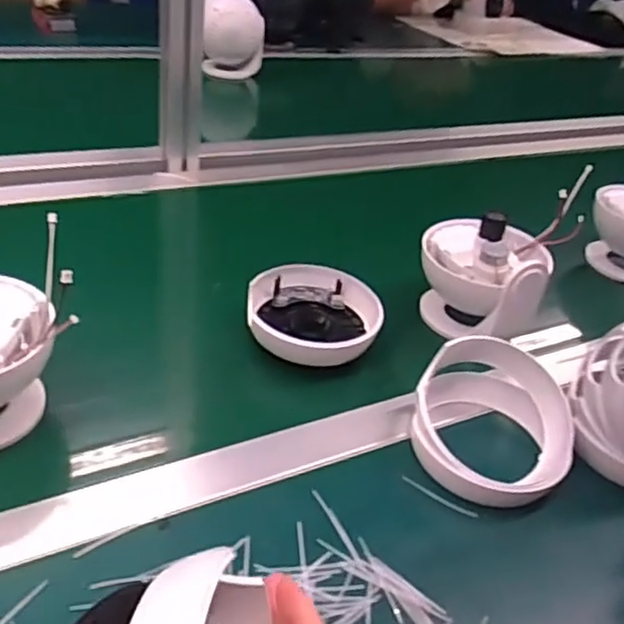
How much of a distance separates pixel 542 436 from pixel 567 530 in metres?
0.08

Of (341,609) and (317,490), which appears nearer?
(341,609)

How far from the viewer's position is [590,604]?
0.41 m

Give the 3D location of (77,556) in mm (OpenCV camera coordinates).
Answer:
(-137, 144, 384)

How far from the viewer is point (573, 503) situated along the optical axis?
0.47 meters

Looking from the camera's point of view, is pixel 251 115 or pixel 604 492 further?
pixel 251 115

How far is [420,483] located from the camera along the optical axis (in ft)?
1.54

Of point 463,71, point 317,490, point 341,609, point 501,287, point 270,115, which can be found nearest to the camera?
point 341,609

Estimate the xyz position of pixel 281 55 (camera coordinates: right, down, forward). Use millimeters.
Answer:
(-68, -568, 1449)

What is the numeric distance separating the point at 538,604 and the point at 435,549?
0.07 metres

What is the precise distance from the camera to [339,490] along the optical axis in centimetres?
45.6

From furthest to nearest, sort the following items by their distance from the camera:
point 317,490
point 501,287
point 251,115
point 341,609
point 251,115 > point 501,287 > point 317,490 > point 341,609

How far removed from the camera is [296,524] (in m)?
0.42

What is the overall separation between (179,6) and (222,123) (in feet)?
1.75

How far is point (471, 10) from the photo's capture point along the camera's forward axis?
185.2cm

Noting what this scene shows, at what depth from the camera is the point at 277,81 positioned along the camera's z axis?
1519 mm

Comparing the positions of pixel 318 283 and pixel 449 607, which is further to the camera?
pixel 318 283

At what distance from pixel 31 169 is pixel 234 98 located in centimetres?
53.2

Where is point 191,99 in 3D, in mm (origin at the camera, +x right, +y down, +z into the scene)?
(-145, -256, 787)

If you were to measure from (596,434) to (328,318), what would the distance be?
0.781 feet

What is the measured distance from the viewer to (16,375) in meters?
0.42

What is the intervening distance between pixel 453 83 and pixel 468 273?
4.913 ft

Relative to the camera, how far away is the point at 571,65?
1952 mm
